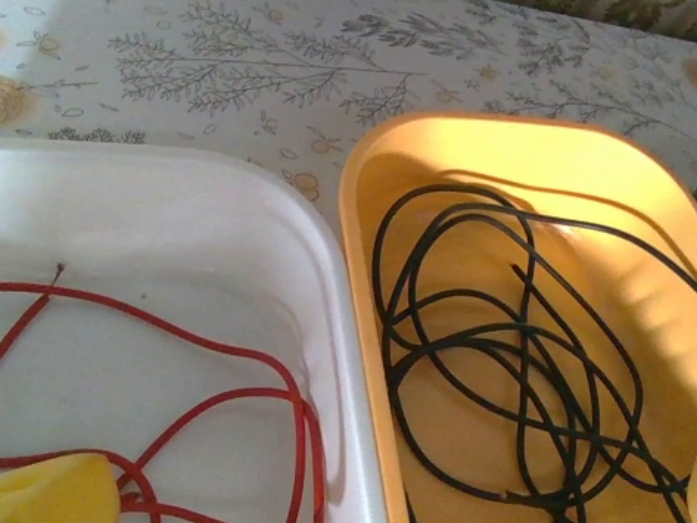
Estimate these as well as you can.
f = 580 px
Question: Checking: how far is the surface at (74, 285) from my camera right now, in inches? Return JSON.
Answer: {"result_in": 8.9}

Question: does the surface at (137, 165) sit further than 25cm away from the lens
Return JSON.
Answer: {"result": false}

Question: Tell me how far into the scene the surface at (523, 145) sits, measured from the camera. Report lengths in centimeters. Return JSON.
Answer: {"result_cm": 24.7}

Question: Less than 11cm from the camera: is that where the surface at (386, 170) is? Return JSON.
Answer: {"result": false}

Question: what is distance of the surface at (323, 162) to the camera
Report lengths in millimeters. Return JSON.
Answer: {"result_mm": 290}

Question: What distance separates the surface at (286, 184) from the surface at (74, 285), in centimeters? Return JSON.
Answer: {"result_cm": 9.4}

